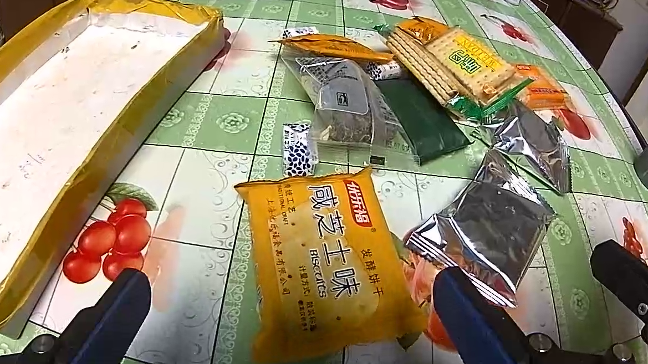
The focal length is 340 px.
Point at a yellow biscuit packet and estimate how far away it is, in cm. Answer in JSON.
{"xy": [330, 262], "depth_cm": 15.2}
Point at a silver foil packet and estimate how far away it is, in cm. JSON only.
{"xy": [485, 229], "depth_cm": 16.3}
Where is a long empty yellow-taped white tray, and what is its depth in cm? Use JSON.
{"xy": [31, 141], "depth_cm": 20.9}
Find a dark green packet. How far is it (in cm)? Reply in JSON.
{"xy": [424, 124], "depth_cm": 23.3}
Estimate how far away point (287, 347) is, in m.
0.132
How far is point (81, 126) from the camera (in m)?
0.222
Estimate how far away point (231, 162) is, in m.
0.211
